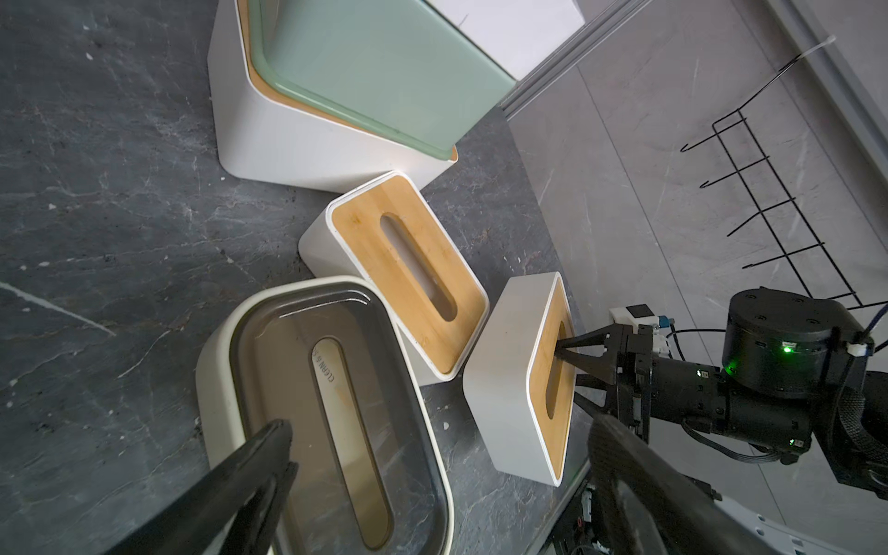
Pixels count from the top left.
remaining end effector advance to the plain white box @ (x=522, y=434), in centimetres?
11.3cm
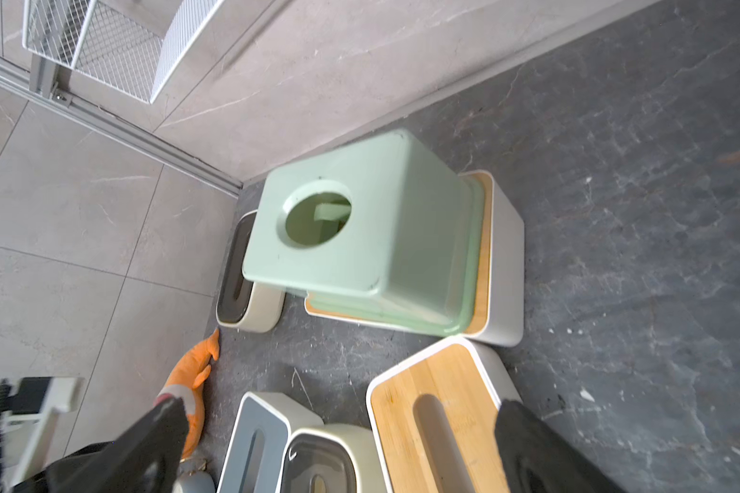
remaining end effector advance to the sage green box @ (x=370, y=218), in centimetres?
12.5cm
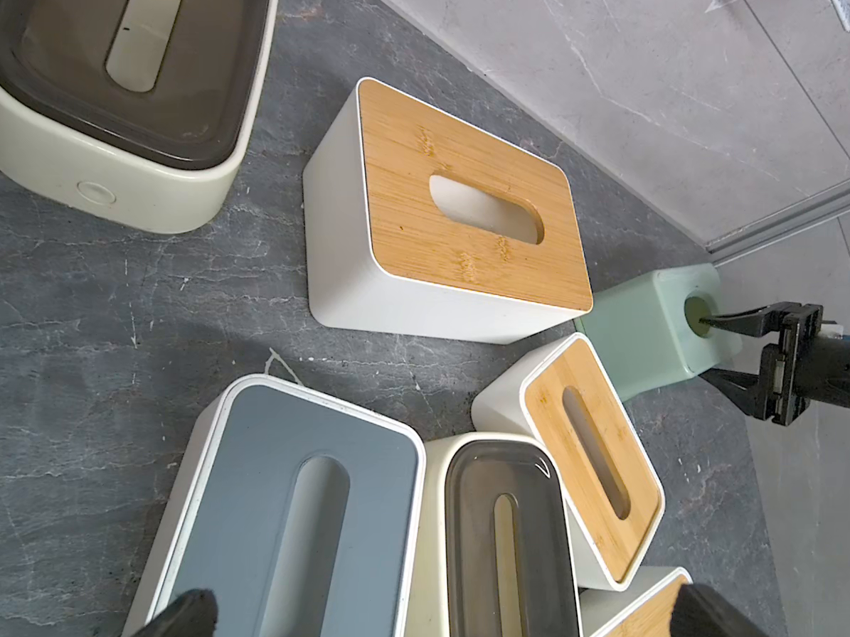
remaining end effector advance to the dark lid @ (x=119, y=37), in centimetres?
22.2cm
